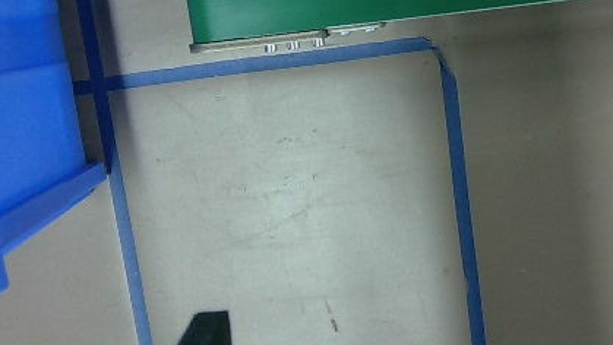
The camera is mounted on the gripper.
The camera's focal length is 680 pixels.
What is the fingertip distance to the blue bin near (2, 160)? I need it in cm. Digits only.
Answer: 30.9
